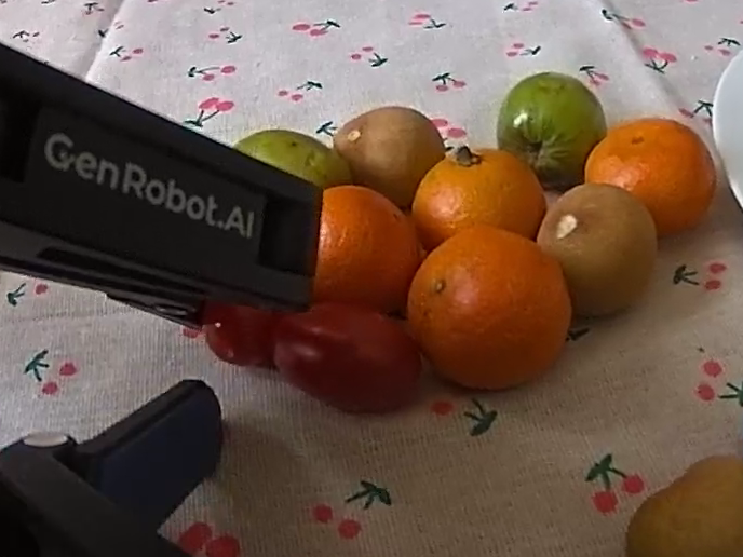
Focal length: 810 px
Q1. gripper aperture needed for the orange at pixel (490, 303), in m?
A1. 0.03 m

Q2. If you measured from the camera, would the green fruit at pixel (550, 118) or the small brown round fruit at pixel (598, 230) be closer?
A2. The small brown round fruit

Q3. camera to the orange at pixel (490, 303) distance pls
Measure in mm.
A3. 150 mm

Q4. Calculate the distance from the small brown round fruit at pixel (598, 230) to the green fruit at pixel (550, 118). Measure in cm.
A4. 5 cm

